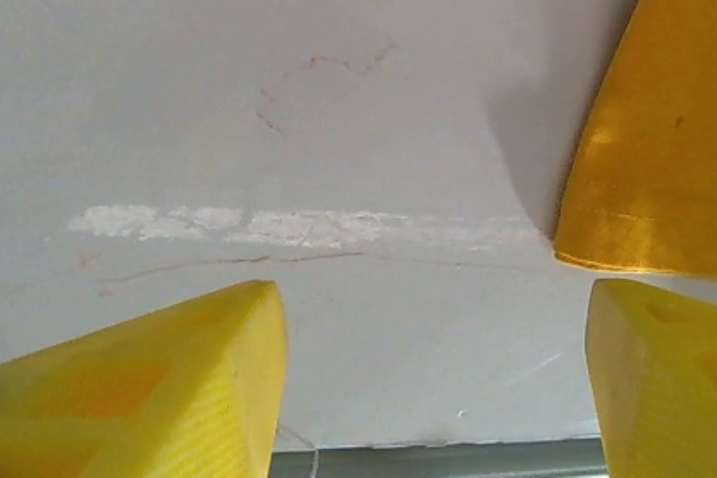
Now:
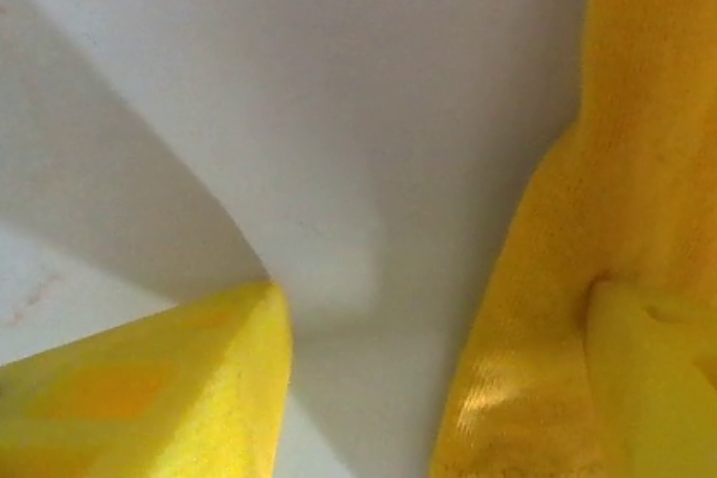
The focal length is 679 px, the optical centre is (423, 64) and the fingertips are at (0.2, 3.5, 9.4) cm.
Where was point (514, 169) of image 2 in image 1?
[621, 6]
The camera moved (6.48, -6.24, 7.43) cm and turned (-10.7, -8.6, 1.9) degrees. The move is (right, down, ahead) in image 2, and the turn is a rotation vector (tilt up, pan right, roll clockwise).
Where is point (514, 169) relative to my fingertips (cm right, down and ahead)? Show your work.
Same point in image 1: (621, 6)
Lens distortion: small
Without the rotation = (621, 6) rotated by (10.7, 8.6, -1.9) degrees = (743, -142)
Disparity in y = -142 - 169 = -311 px
Pixels from centre = -142 - 64 = -206 px
Depth = (focal length × move down - pixels from centre × move ahead) / disparity = (679 × (-6.24) - (-206) × 7.43) / (-311) = (-4236.96 - (-1530.58)) / (-311) = -2706.38 / (-311) = 8.7 cm
Right of the camera = (x - centre x) × depth / focal length = (514 - 423) × 8.7 / 679 = 1.2 cm
Down from the camera = (y - centre y) × depth / focal length = (169 - 64) × 8.7 / 679 = 1.3 cm
Offset = (right, down, depth) - fingertips = (1.2, 1.3, 8.7) - (0.2, 3.5, 9.4) = (1.0, -2.2, -0.7) cm
If I closed now, would that point be between the fingertips? no
